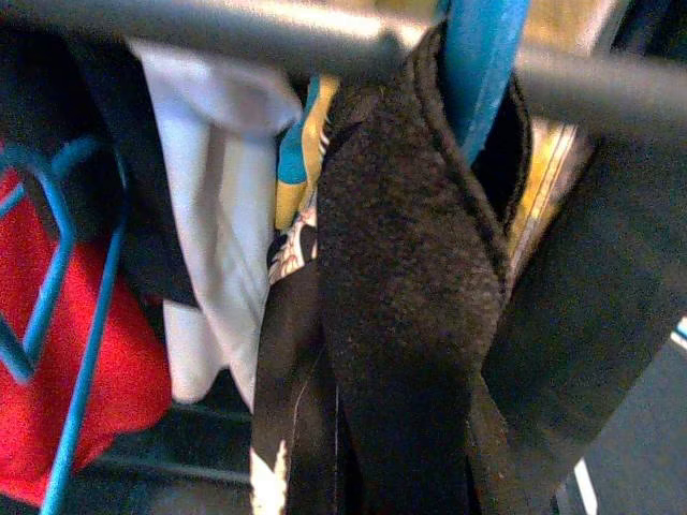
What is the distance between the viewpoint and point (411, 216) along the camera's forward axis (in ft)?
0.181

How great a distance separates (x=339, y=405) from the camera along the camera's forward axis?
66 mm

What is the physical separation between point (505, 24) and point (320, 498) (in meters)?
0.072

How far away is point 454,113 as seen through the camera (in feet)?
0.202

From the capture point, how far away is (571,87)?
104 millimetres

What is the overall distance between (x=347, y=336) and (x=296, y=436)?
0.022m

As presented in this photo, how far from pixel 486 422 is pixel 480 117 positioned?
0.159 ft

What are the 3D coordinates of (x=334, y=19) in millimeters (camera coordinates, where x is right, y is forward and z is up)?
(-3, 103, 55)

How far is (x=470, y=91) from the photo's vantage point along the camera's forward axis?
6.0 cm

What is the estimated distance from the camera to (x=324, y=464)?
0.065 metres

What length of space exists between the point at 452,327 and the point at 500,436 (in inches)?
1.15

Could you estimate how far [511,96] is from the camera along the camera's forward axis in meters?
0.061

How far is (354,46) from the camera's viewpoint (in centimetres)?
10.5

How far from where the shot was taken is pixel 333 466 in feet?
0.210

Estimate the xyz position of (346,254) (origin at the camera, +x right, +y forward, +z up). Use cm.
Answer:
(0.0, 6.2, -0.1)

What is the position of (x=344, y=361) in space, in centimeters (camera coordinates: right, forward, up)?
(0.0, 6.3, -1.6)
